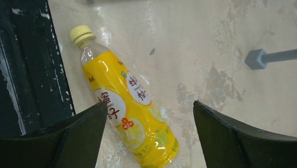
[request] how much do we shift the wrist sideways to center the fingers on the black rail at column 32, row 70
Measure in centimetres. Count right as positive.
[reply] -15.8
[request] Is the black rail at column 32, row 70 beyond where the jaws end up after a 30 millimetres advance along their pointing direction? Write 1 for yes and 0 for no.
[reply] 1
